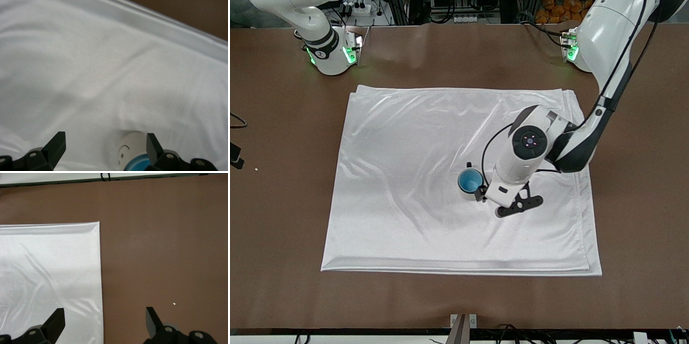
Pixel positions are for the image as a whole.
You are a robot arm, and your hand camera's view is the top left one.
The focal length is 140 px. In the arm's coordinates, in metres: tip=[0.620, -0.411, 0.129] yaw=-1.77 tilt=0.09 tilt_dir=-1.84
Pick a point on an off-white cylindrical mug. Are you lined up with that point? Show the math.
Off-white cylindrical mug: pixel (132, 141)
Going straight down, the gripper lands at: (104, 111)
Offset right in the image ≈ 0.051 m
Offset up in the image ≈ -0.052 m
Image right, in the arm's axes = (cos(yaw), sin(yaw)) = (cos(-1.77), sin(-1.77)) = (-0.198, -0.980)
Image up, in the arm's axes = (-sin(yaw), cos(yaw)) = (0.980, -0.198)
Move = offset right × image right + offset up × image up = 0.051 × (-0.198, -0.980) + (-0.052) × (0.980, -0.198) = (-0.061, -0.040) m
Target = tip + move = (0.620, -0.411) + (-0.061, -0.040) = (0.559, -0.451) m
Length of the move = √((-0.061)² + (-0.040)²) = 0.073 m
Lined up (within 0.02 m)? 0.073 ≥ 0.02, so no
